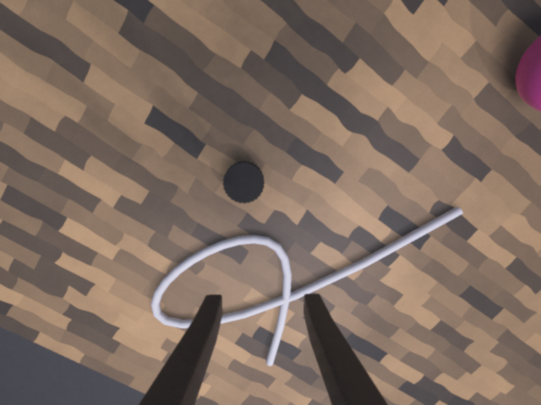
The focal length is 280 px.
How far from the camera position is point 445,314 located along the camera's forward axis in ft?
0.824

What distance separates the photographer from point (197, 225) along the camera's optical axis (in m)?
0.220

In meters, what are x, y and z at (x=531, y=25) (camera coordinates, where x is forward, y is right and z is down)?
(0.190, 0.177, -0.120)

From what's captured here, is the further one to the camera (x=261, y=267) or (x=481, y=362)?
(x=481, y=362)

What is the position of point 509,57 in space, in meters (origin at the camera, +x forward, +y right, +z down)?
(0.195, 0.166, -0.101)

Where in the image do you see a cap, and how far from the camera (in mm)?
(243,181), 199 mm

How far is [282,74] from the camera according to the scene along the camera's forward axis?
0.193m

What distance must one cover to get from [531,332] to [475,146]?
0.191 metres

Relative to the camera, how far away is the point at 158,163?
8.10 inches

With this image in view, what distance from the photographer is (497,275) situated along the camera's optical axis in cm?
24.2

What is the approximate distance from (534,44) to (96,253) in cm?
33.5

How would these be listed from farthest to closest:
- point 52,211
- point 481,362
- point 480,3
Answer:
1. point 481,362
2. point 52,211
3. point 480,3

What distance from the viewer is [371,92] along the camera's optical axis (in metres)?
0.198

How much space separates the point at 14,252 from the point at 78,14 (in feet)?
0.598

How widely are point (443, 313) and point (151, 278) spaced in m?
0.256

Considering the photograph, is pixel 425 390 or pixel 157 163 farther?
pixel 425 390

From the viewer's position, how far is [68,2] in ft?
0.580

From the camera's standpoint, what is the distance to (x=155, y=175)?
20.8 cm
